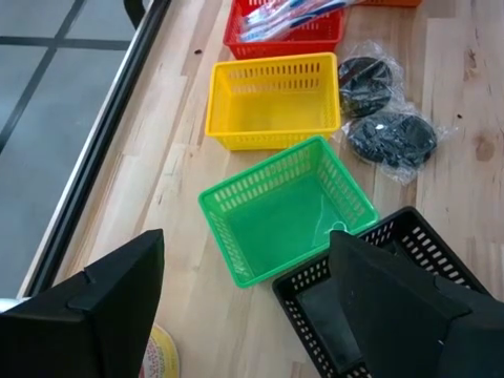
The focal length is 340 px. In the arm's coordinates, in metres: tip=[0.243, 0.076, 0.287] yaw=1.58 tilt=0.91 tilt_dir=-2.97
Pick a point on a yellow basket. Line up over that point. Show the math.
Yellow basket: at (273, 106)
Where the gripper would land: (286, 351)
Gap right in the picture ≈ 0.016 m, after correcting for the viewing angle (in raw pixels, the point is left of the landing spot)
Gap up in the picture ≈ 0.298 m
Picture right, in the arm's axes = (cos(yaw), sin(yaw)) = (cos(1.58), sin(1.58)) = (-0.009, 1.000)
Picture up, in the arm's axes = (-sin(yaw), cos(yaw)) = (-1.000, -0.009)
Move = gap right * picture right + gap up * picture up = 0.016 * (-0.009, 1.000) + 0.298 * (-1.000, -0.009) = (-0.298, 0.013) m
Goal = tip + move = (0.243, 0.076) + (-0.298, 0.013) = (-0.055, 0.089) m
Length of the move = sqrt((-0.298)^2 + 0.013^2) = 0.298 m
Already lined up (within 0.02 m)? 0.298 >= 0.02, so no
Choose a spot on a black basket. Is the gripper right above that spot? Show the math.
Black basket: at (404, 235)
Where the gripper would land: (286, 351)
Gap right in the picture ≈ 0.132 m
Gap up in the picture ≈ 0.102 m
Picture right, in the arm's axes = (cos(yaw), sin(yaw)) = (cos(1.58), sin(1.58)) = (-0.009, 1.000)
Picture up, in the arm's axes = (-sin(yaw), cos(yaw)) = (-1.000, -0.009)
Move = gap right * picture right + gap up * picture up = 0.132 * (-0.009, 1.000) + 0.102 * (-1.000, -0.009) = (-0.103, 0.131) m
Goal = tip + move = (0.243, 0.076) + (-0.103, 0.131) = (0.140, 0.207) m
Length of the move = sqrt((-0.103)^2 + 0.131^2) = 0.167 m
Lined up (within 0.02 m)? 0.167 >= 0.02, so no
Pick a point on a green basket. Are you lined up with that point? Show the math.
Green basket: at (275, 208)
Where the gripper would land: (286, 351)
Gap right in the picture ≈ 0.004 m
Gap up in the picture ≈ 0.154 m
Picture right, in the arm's axes = (cos(yaw), sin(yaw)) = (cos(1.58), sin(1.58)) = (-0.009, 1.000)
Picture up, in the arm's axes = (-sin(yaw), cos(yaw)) = (-1.000, -0.009)
Move = gap right * picture right + gap up * picture up = 0.004 * (-0.009, 1.000) + 0.154 * (-1.000, -0.009) = (-0.154, 0.003) m
Goal = tip + move = (0.243, 0.076) + (-0.154, 0.003) = (0.089, 0.079) m
Length of the move = sqrt((-0.154)^2 + 0.003^2) = 0.154 m
Lined up (within 0.02 m)? 0.154 >= 0.02, so no
